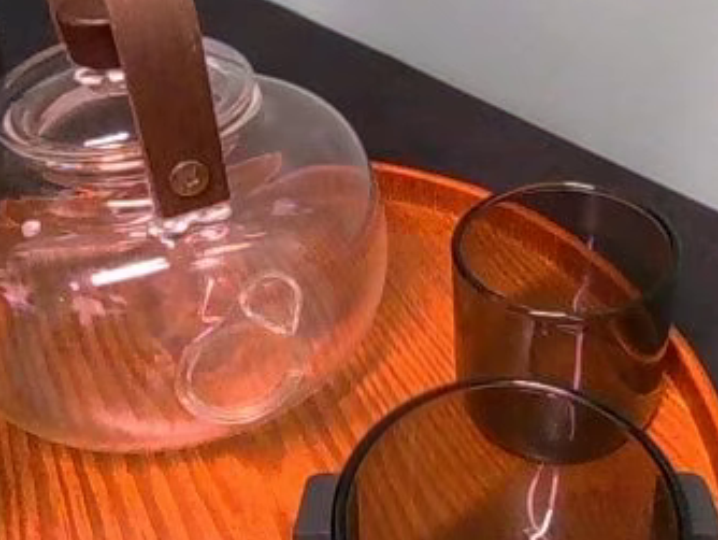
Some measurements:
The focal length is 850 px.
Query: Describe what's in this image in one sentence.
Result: A clear glass teapot with a brown strap-like handle sits on a round orange-brown wooden tray next to two dark tinted glasses, with gripper parts visible at the bottom edge.
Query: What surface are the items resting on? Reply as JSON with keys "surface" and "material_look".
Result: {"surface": "round tray", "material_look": "orange-brown wood grain"}
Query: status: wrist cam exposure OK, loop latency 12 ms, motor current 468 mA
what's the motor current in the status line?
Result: 468 mA
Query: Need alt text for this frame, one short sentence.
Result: Glass teapot and two smoky tinted glasses by a robot gripper.
Query: What's the front-to-back distance from point (559, 485) to point (117, 259), relative to the camera (cm)? Format: JSON
Result: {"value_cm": 5.0}
